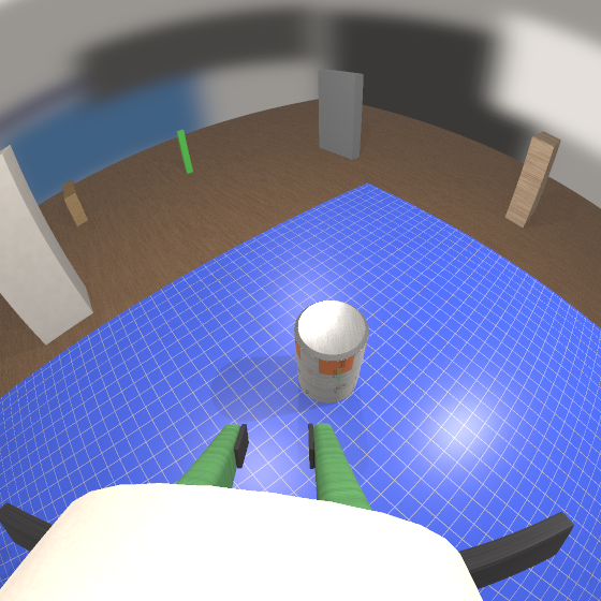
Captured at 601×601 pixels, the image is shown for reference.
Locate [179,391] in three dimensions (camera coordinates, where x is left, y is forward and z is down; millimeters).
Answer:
(158, 373, 119)

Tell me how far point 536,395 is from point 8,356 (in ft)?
8.60

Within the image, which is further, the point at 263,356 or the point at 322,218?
the point at 322,218

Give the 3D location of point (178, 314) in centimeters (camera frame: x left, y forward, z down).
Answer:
(19.1, 46.0, 2.3)

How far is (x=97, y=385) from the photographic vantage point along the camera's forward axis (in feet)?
1.23

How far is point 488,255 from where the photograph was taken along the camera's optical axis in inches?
20.87

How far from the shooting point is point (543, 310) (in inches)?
17.05

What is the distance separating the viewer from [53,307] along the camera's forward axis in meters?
1.44

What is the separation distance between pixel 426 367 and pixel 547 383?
20.4 cm

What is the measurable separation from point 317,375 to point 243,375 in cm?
12.5

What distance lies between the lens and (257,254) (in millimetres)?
547

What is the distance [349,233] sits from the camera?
0.58 m

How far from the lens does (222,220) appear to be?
2254mm

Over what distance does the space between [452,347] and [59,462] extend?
1.895ft

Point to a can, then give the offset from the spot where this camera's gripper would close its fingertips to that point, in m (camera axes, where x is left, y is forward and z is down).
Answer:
[330,349], offset (-0.035, 0.183, -0.001)

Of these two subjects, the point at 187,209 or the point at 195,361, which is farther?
the point at 187,209

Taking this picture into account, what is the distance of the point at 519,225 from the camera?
7.057 ft

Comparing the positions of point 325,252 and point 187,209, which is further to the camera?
point 187,209
